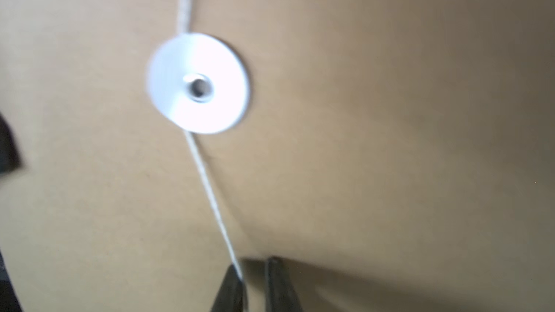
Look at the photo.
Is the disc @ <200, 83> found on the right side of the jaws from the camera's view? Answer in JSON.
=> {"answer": false}
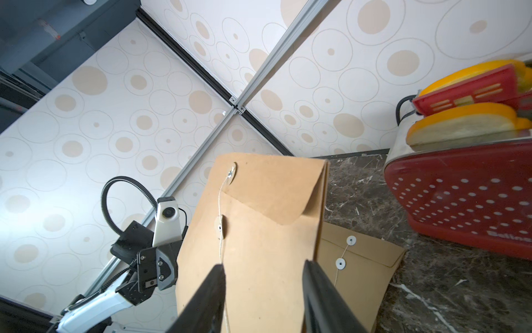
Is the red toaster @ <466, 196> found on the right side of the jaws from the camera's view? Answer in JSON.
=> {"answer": true}
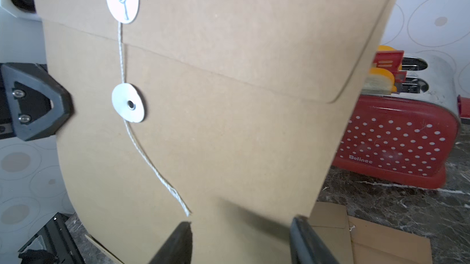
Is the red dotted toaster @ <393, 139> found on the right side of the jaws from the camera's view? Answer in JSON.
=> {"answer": true}
